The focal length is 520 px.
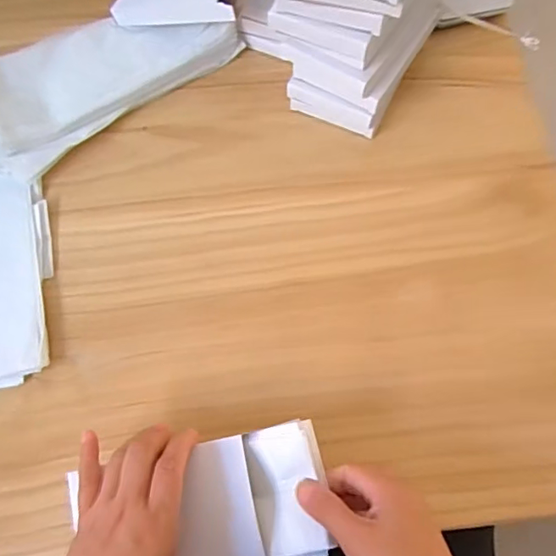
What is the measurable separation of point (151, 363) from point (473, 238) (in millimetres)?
297

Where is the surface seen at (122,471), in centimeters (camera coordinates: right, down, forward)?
(-10.0, 12.4, 32.5)

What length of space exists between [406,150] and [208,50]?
218 mm

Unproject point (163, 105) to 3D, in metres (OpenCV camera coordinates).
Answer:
(-0.117, -0.174, 0.532)

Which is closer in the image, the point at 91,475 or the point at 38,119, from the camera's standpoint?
the point at 91,475

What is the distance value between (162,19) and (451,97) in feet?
0.988

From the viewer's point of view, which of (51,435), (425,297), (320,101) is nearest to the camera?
(51,435)

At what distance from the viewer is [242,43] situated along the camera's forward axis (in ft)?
1.802

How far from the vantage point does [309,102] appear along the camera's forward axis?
0.505m

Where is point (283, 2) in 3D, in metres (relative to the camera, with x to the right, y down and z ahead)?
(0.004, -0.213, 0.416)

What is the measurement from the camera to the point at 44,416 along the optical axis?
411 mm

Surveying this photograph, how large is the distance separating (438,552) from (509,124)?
39.1 centimetres

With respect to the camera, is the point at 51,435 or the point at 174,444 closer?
the point at 174,444

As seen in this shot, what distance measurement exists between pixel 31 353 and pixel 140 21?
35.1 centimetres

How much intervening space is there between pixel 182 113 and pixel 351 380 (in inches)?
12.34

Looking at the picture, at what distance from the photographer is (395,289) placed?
0.456 meters

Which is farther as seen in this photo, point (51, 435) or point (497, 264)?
point (497, 264)

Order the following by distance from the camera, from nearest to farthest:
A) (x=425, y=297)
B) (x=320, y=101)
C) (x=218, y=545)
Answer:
(x=218, y=545) → (x=425, y=297) → (x=320, y=101)

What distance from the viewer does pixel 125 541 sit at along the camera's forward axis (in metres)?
0.293

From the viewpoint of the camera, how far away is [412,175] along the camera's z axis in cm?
50.0

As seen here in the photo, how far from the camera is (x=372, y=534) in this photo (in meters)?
0.299

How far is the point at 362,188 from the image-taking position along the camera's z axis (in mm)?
500

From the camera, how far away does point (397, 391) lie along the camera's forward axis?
16.59 inches
